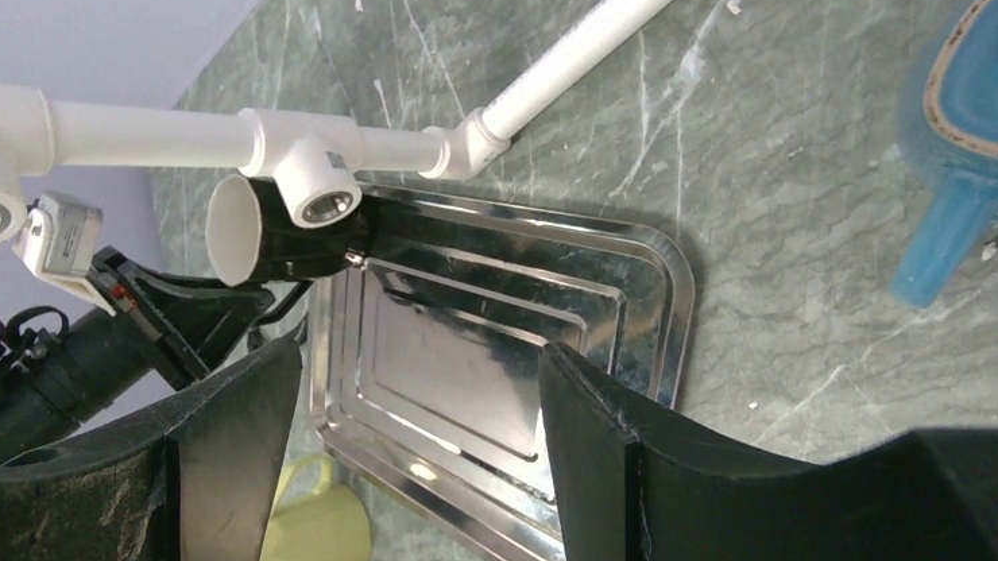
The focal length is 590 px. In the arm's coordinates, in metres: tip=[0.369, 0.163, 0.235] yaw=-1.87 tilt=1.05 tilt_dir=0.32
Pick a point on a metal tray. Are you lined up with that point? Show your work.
Metal tray: at (491, 278)
Spot straight below the gripper: (737, 289)
Offset right in the image ≈ -0.161 m
Offset up in the image ≈ -0.003 m
Image right, in the arm's axes = (cos(yaw), sin(yaw)) = (cos(-1.87), sin(-1.87)) = (-0.295, -0.956)
Image up, in the arm's axes = (-sin(yaw), cos(yaw)) = (0.956, -0.295)
Move = offset right × image right + offset up × image up = -0.161 × (-0.295, -0.956) + (-0.003) × (0.956, -0.295) = (0.045, 0.155) m
New position = tip + move = (0.369, 0.163) + (0.045, 0.155) = (0.414, 0.318) m
Distance to move = √(0.045² + 0.155²) = 0.161 m
Lined up (within 0.02 m)? 0.161 ≥ 0.02, so no
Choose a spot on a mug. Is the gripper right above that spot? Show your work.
Mug: at (317, 538)
Spot straight below the gripper: (737, 289)
Offset right in the image ≈ -0.316 m
Offset up in the image ≈ -0.235 m
Image right, in the arm's axes = (cos(yaw), sin(yaw)) = (cos(-1.87), sin(-1.87)) = (-0.295, -0.956)
Image up, in the arm's axes = (-sin(yaw), cos(yaw)) = (0.956, -0.295)
Move = offset right × image right + offset up × image up = -0.316 × (-0.295, -0.956) + (-0.235) × (0.956, -0.295) = (-0.131, 0.371) m
New position = tip + move = (0.369, 0.163) + (-0.131, 0.371) = (0.238, 0.534) m
Distance to move = √((-0.131)² + 0.371²) = 0.393 m
Lined up (within 0.02 m)? 0.393 ≥ 0.02, so no
